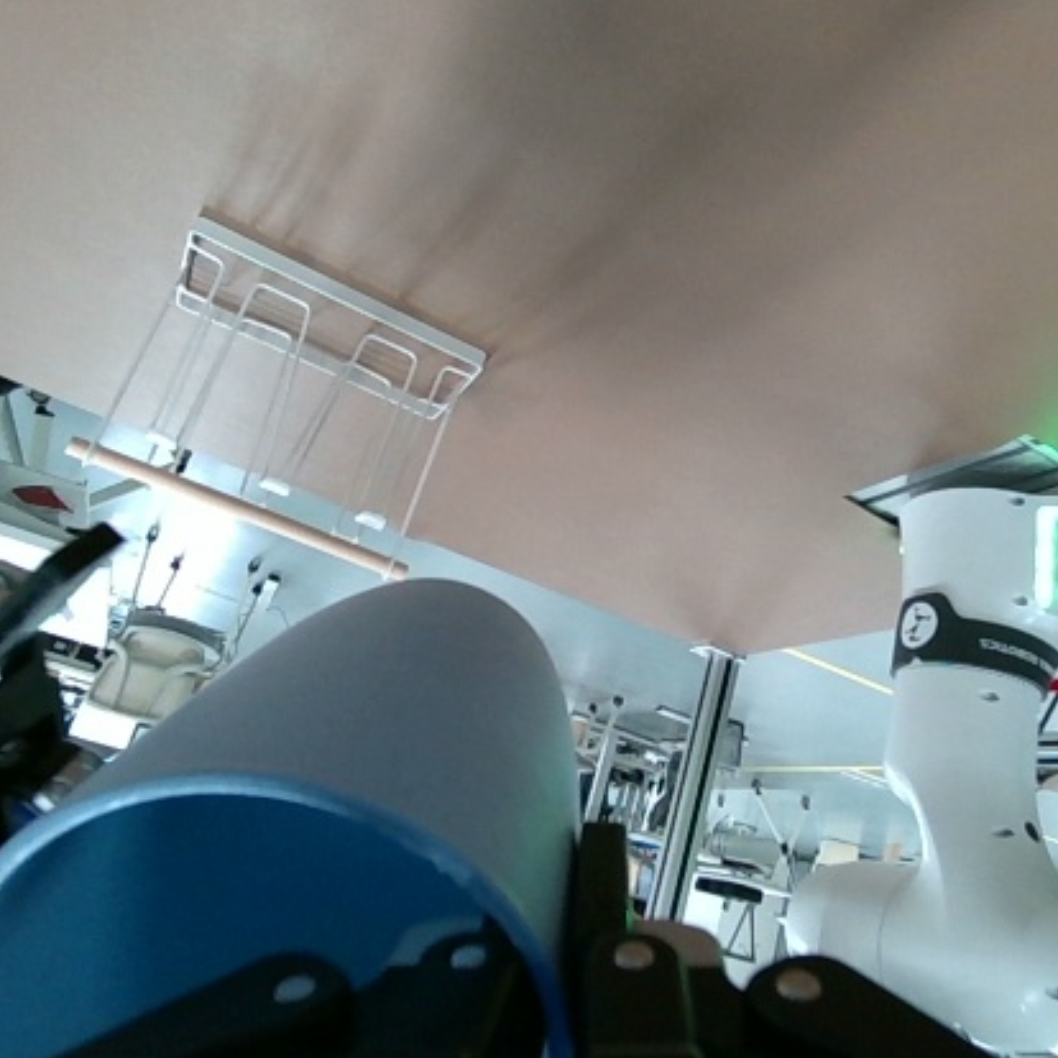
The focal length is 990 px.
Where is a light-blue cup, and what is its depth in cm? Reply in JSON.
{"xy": [361, 796], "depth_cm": 11.1}
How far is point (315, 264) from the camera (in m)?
0.713
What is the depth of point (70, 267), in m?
0.808
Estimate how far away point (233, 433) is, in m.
0.999
